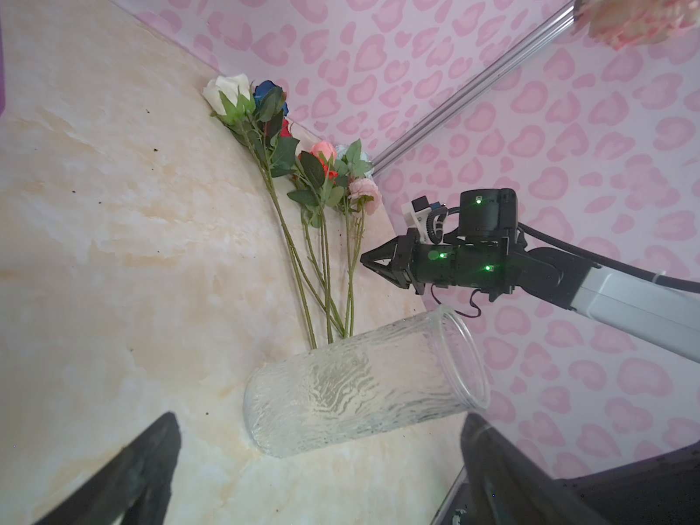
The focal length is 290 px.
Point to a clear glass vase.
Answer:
(362, 386)

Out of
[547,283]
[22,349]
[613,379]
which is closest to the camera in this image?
[22,349]

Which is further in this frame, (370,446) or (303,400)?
(370,446)

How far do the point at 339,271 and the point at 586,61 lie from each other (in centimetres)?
70.1

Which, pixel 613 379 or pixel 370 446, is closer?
pixel 370 446

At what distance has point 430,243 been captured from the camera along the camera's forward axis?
46.9cm

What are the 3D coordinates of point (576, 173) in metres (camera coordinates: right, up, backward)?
(0.487, 0.180, -0.700)

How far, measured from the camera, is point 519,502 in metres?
0.073

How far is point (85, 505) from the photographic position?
55 mm

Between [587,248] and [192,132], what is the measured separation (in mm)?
785

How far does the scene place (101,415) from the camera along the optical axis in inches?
7.26

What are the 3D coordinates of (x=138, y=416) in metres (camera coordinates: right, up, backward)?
(-0.157, -0.107, -0.201)

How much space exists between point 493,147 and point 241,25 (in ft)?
2.076

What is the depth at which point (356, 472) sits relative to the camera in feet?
1.166

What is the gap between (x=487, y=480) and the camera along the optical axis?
8.5 centimetres

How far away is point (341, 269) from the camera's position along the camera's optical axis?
1.721 feet

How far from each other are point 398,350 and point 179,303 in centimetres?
20.2

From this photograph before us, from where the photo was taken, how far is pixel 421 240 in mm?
466
